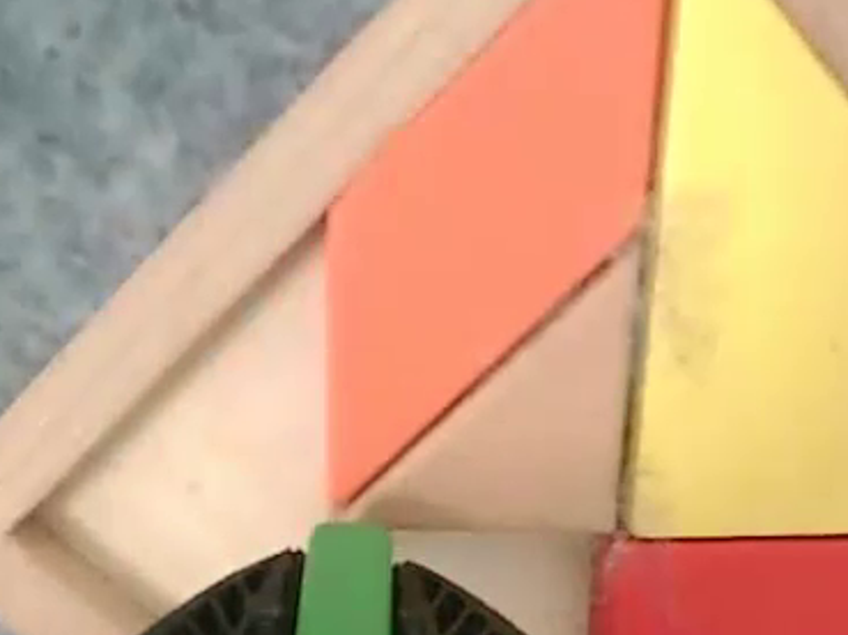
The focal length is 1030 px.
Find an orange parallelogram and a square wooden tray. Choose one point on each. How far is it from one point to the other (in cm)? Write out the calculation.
Orange parallelogram: at (492, 219), depth ≈ 11.4 cm
Square wooden tray: at (207, 277), depth ≈ 11.5 cm
Gap in the image plane ≈ 3.2 cm
Depth gap = 11.5 − 11.4 = 0.1 cm
Total distance = √(gap in the image plane² + depth gap²) = √(3.2² + 0.1²) = 3.2 cm
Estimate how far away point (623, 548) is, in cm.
12.6
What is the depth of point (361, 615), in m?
0.109
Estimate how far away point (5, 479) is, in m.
0.123
